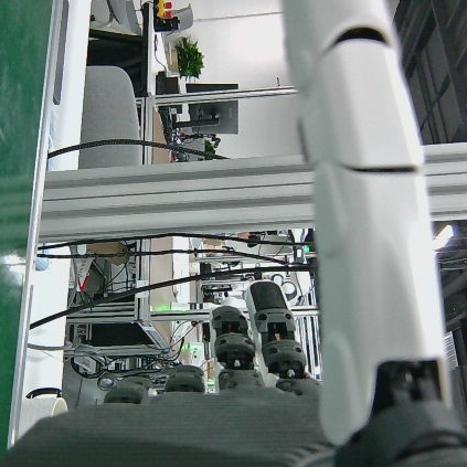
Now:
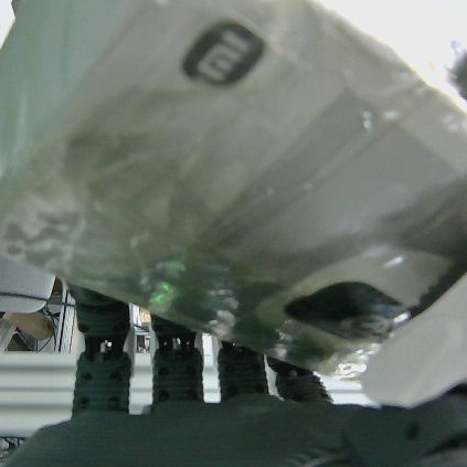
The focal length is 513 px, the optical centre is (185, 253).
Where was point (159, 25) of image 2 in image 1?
out of view
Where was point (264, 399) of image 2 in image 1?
on the gripper
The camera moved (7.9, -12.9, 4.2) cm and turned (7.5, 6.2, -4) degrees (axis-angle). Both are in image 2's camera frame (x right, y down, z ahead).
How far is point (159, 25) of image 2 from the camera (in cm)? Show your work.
In image 1: out of view, so can't triangulate
Depth by eye ~ 6.3 cm
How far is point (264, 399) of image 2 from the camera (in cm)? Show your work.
In image 1: it moves with the camera, so can't triangulate
Depth by eye ~ 10.3 cm
